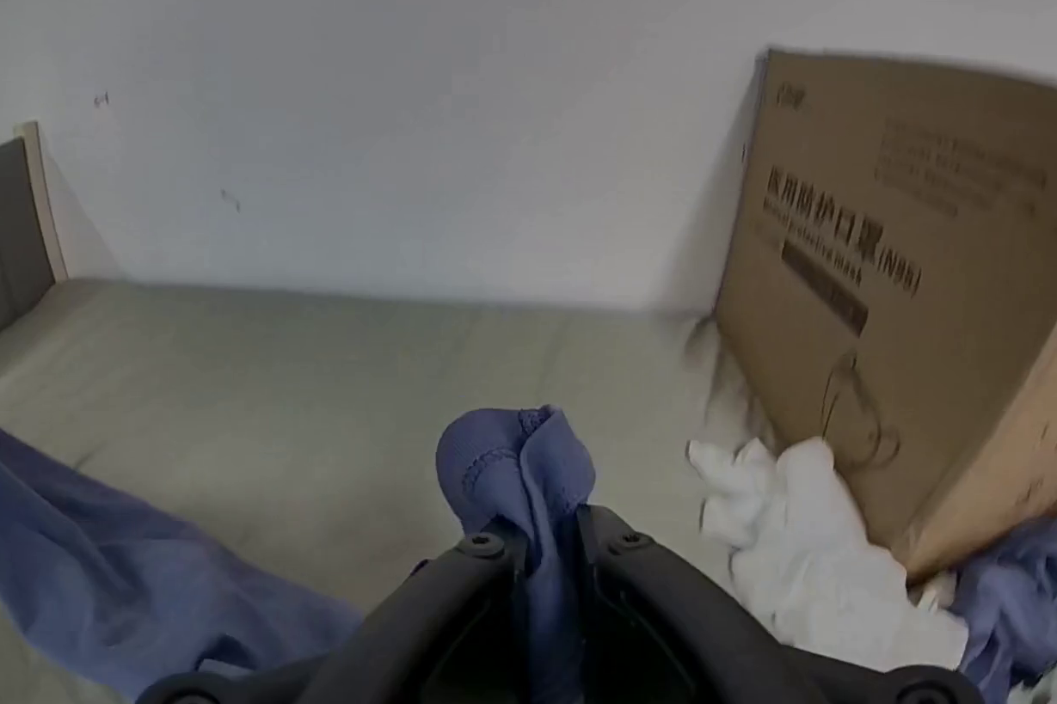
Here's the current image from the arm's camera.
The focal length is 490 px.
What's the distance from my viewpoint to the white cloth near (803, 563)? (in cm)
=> 36.6 cm.
